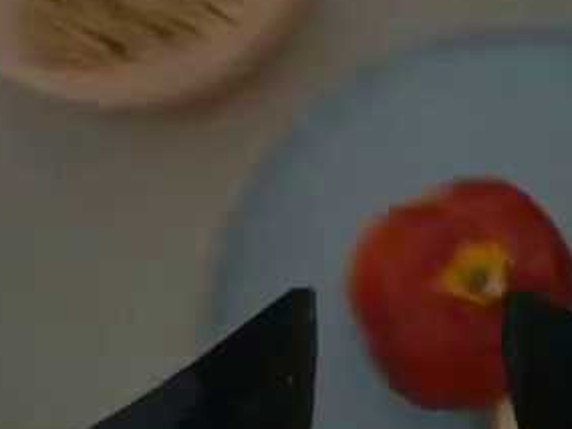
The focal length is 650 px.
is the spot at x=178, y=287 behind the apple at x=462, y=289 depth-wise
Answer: Yep
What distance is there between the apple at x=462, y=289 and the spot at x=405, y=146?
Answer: 4.3in
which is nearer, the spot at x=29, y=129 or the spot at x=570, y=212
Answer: The spot at x=570, y=212
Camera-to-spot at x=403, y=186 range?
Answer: 10.4in
